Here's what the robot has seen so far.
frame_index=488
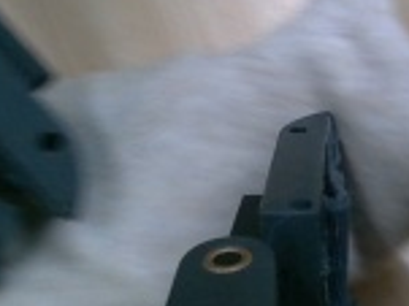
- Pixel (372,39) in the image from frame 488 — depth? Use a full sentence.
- The distance from the camera to pixel (372,39) in the image from frame 488 comes out to 9.2 cm.
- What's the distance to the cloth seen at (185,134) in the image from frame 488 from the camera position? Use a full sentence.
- The camera is separated from the cloth seen at (185,134) in the image from frame 488 by 9.8 cm.
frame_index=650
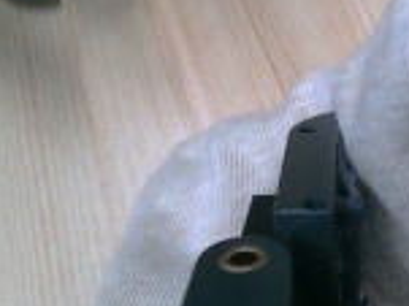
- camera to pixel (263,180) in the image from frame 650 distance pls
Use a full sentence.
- Pixel (263,180) in the image from frame 650 is at a depth of 10.5 cm.
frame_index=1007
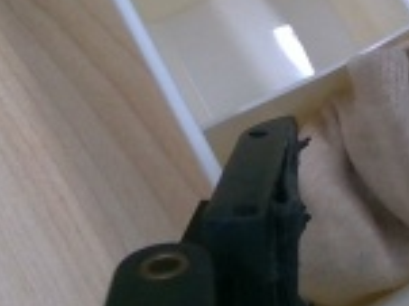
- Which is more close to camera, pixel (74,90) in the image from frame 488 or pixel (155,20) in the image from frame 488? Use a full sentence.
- Between pixel (74,90) in the image from frame 488 and pixel (155,20) in the image from frame 488, the lens is nearest to pixel (74,90) in the image from frame 488.
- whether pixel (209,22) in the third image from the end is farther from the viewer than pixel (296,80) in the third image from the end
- Yes
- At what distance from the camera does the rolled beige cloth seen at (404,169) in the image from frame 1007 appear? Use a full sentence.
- The depth of the rolled beige cloth seen at (404,169) in the image from frame 1007 is 13.5 cm.
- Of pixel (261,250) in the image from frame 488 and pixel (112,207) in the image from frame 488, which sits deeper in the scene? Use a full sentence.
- Between pixel (261,250) in the image from frame 488 and pixel (112,207) in the image from frame 488, the more distant from the lens is pixel (112,207) in the image from frame 488.
